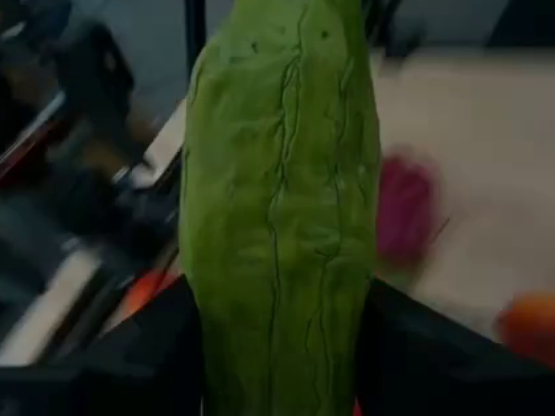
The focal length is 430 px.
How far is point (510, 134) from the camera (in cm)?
40.1
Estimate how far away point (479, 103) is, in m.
0.437
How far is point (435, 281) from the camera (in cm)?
37.1
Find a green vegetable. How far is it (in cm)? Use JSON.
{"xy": [278, 225], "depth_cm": 7.3}
